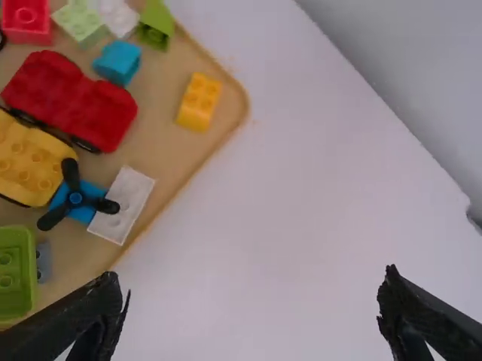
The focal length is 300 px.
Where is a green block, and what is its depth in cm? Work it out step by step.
Location: (13, 274)
Opposite edges: (18, 226), (18, 317)
Size in pixels = 317 - 226 = 91 px
Physical size ~ 6.6 cm
Depth = focal length * physical size / size in pixels = 300 * 6.6 / 91 = 21.8 cm
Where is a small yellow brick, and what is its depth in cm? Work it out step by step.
Location: (197, 103)
Opposite edges: (190, 129), (207, 76)
Size in pixels = sqrt((207 - 190)**2 + (129 - 76)**2) = 56 px
Physical size ~ 5.7 cm
Depth = focal length * physical size / size in pixels = 300 * 5.7 / 56 = 30.5 cm
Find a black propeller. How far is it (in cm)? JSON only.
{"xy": [75, 198], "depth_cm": 23.6}
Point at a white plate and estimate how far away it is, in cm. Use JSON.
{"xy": [126, 202], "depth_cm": 26.1}
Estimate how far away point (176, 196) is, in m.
0.286
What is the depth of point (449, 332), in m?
0.063
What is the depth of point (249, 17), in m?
0.353
